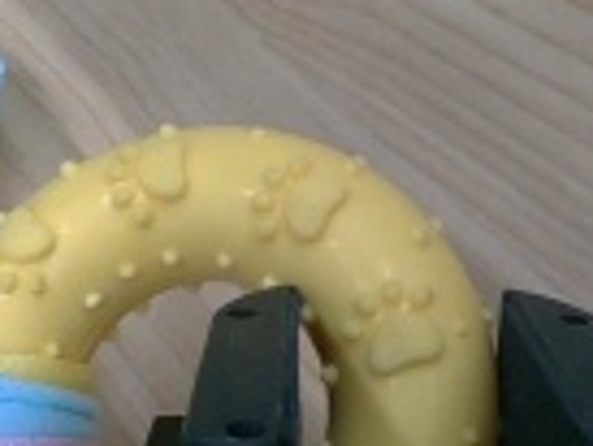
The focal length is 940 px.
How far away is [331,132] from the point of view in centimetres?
17.3

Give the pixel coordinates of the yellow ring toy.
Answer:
(119, 227)

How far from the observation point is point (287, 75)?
179mm

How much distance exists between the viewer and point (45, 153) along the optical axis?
0.589ft

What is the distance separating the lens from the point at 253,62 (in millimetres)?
182

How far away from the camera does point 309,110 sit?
6.91 inches

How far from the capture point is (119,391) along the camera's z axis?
0.161m

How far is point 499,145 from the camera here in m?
0.167

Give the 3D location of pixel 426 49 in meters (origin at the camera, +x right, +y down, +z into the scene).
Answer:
(0.024, -0.031, 0.177)

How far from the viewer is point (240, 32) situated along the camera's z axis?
185 millimetres
